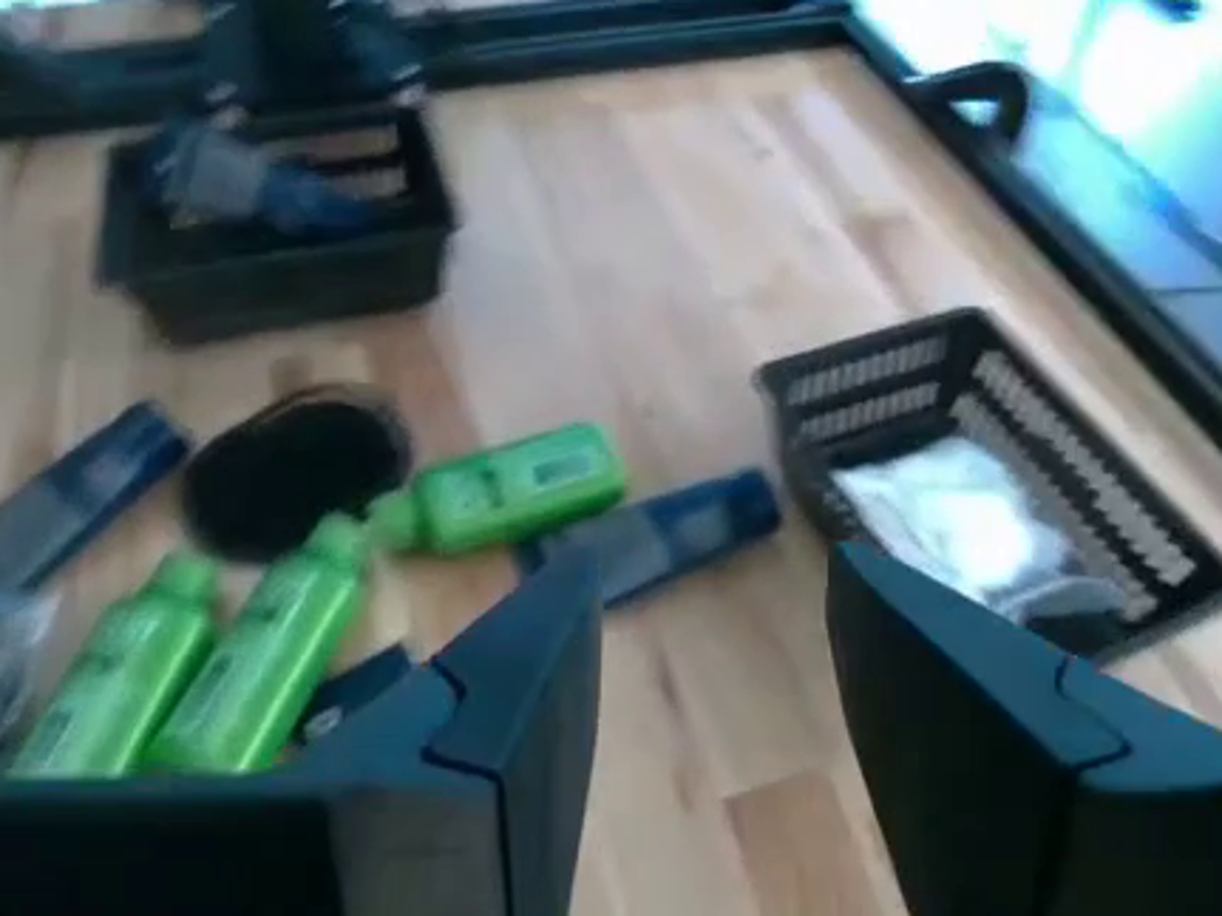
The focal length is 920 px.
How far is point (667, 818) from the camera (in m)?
0.30
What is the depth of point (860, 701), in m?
0.09
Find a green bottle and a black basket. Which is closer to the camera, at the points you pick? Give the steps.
Green bottle: pixel (148, 645), depth: about 30.3 cm
Black basket: pixel (928, 378), depth: about 40.0 cm
Comparison: 30.3 < 40.0
Answer: green bottle
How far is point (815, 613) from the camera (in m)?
0.35
